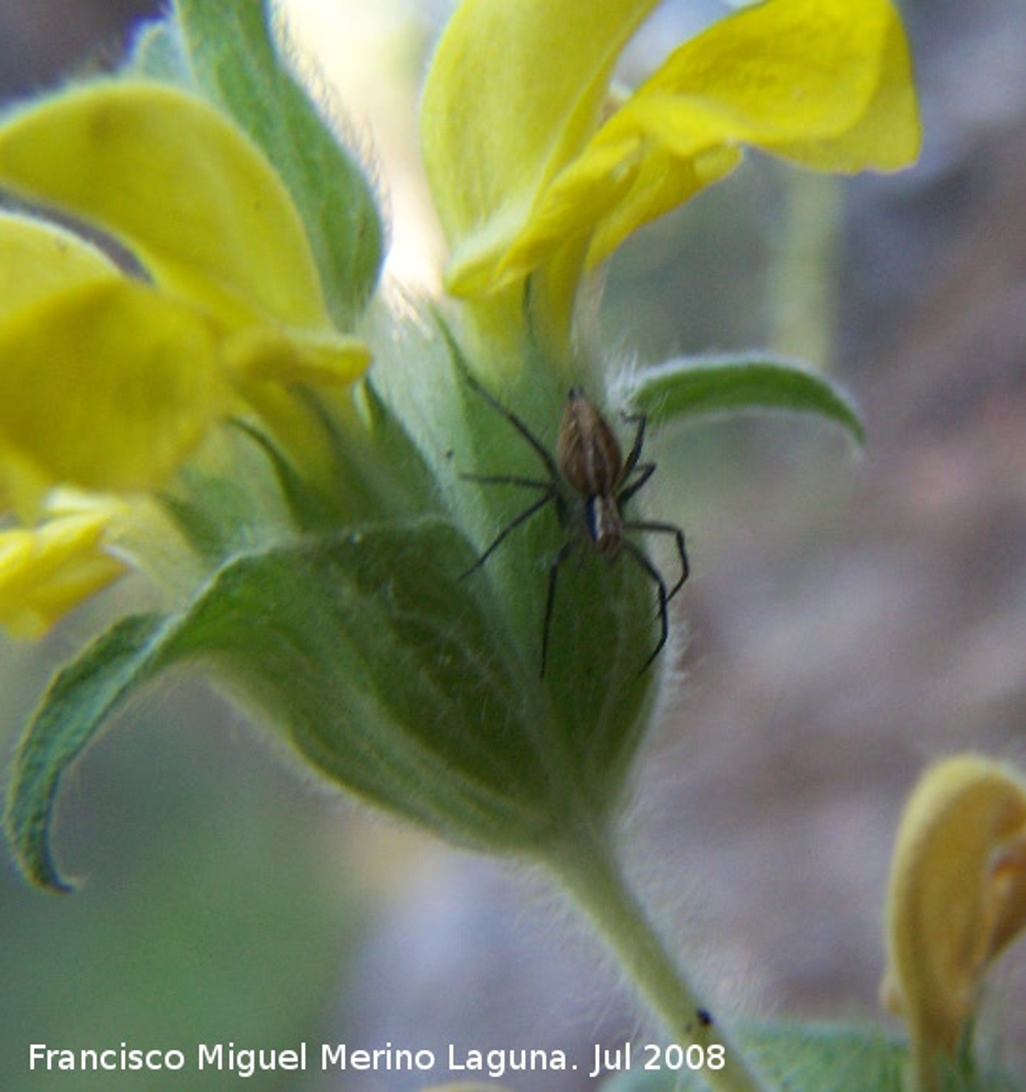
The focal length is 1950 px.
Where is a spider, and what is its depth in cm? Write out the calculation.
Location: (586, 497)
Endpoints: (465, 372), (662, 645)
Span in the image = sqrt((662 - 465)**2 + (645 - 372)**2) = 337 px
Actual span ~ 1.8 cm
Distance from the camera = focal length * actual span / span in the image = 1950 * 1.8 / 337 = 10.4 cm
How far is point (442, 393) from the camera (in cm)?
10.4
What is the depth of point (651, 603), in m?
0.103
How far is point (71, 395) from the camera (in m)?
0.081
